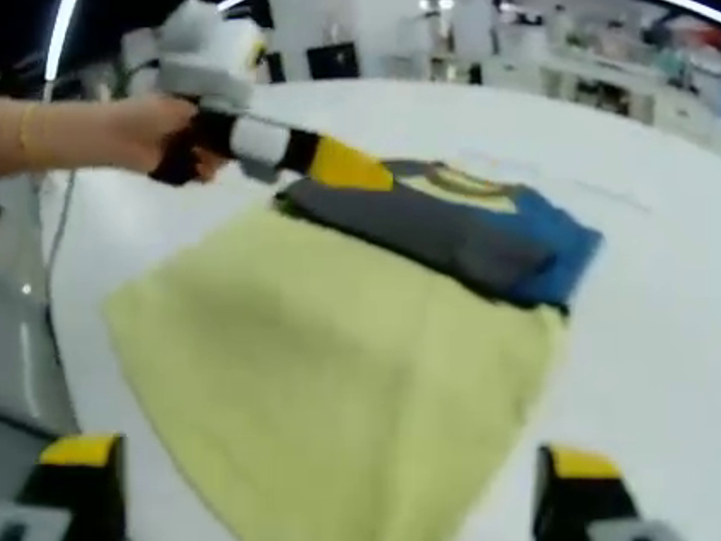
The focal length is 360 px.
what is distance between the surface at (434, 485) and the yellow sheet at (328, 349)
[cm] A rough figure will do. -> Straight line: 12 cm.
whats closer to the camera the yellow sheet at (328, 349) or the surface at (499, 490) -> I'd say the surface at (499, 490).
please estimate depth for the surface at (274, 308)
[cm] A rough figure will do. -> It's roughly 29 cm from the lens.
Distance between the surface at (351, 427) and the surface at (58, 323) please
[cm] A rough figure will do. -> Estimated: 35 cm.
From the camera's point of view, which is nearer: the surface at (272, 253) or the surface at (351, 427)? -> The surface at (351, 427), I think.
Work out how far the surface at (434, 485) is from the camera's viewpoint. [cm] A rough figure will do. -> It's 16 cm away.
